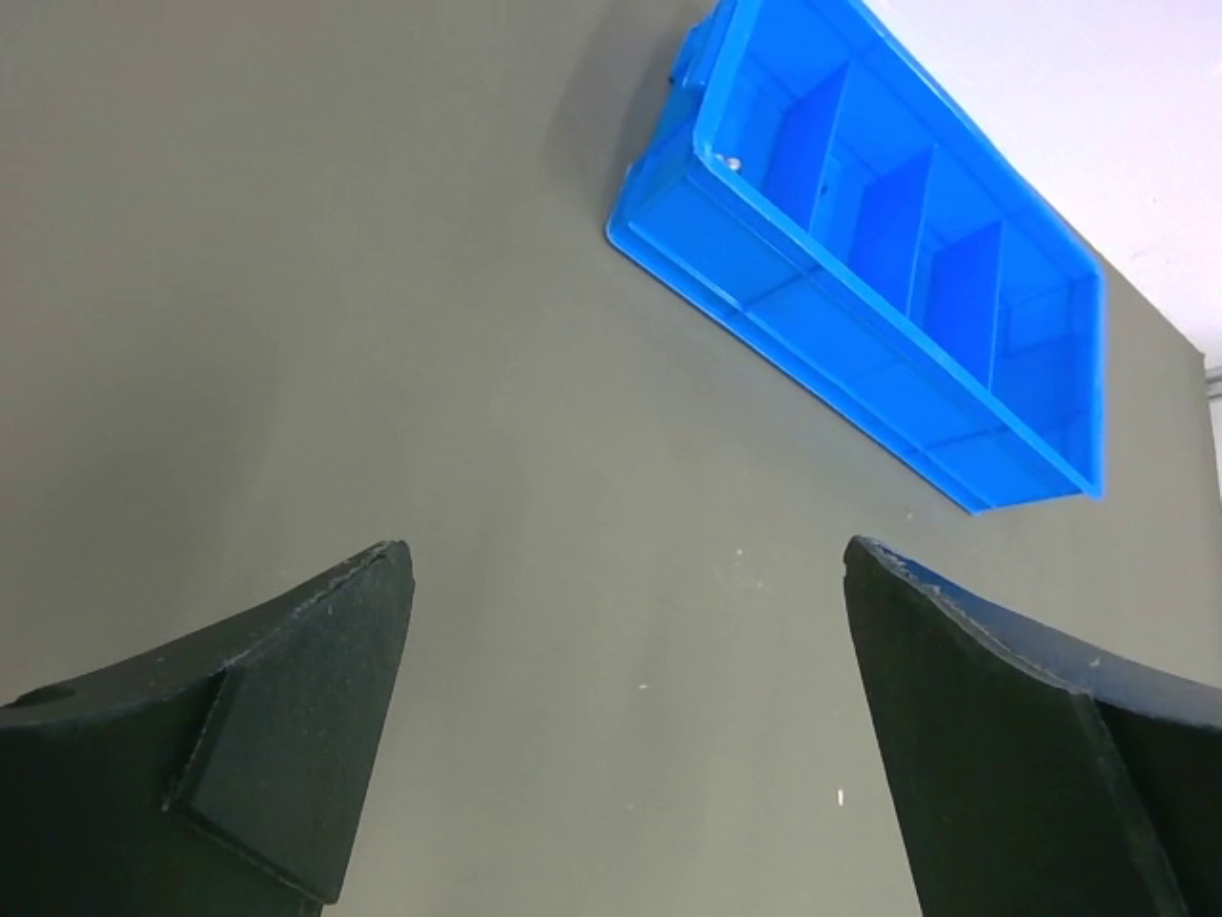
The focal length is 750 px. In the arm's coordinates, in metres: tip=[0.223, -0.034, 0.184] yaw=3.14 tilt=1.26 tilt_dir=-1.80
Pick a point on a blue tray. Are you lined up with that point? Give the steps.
Blue tray: at (812, 191)
Spot straight below the gripper: (378, 624)
Gap right in the image ≈ 0.193 m
Gap up in the image ≈ 0.234 m
Image right, in the arm's axes = (cos(yaw), sin(yaw)) = (cos(3.14), sin(3.14)) = (-1.000, 0.002)
Image up, in the arm's axes = (-sin(yaw), cos(yaw)) = (-0.002, -1.000)
Move = gap right × image right + gap up × image up = 0.193 × (-1.000, 0.002) + 0.234 × (-0.002, -1.000) = (-0.193, -0.234) m
New position = tip + move = (0.223, -0.034) + (-0.193, -0.234) = (0.030, -0.268) m
Length of the move = √((-0.193)² + (-0.234)²) = 0.303 m
Lined up (within 0.02 m)? 0.303 ≥ 0.02, so no
